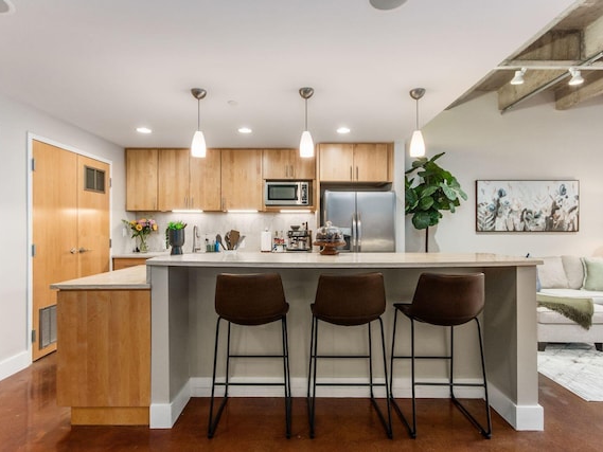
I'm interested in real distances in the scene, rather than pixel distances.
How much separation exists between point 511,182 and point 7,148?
19.4ft

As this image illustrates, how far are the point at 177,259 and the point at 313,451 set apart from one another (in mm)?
1381

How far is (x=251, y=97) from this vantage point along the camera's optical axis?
2.92 meters

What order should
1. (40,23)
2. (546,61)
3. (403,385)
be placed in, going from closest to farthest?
(40,23) → (403,385) → (546,61)

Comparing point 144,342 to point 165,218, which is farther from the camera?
point 165,218

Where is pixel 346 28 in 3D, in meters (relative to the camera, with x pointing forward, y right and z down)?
(1.87, 0.25, -1.11)

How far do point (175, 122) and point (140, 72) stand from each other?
45.9 inches

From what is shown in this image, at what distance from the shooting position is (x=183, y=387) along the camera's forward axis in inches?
94.2

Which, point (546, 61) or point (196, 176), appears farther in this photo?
point (196, 176)

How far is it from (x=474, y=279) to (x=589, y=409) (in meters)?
1.40

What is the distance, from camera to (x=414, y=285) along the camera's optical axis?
2.44 metres

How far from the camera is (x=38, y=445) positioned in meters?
1.99

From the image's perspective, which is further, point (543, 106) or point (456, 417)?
point (543, 106)

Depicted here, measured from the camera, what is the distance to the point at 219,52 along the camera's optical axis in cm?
217

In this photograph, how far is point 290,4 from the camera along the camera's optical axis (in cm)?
170

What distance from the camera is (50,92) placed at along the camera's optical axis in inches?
114

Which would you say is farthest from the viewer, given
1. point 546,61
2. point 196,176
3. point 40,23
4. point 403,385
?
point 196,176

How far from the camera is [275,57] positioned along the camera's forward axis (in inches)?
87.6

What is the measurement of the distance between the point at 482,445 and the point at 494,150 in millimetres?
4270

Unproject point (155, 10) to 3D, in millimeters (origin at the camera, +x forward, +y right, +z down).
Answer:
(1757, -747, -1109)

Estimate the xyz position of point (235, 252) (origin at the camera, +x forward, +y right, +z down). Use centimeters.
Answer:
(289, -56, 23)

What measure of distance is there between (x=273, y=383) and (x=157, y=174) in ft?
11.4

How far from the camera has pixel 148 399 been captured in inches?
84.1
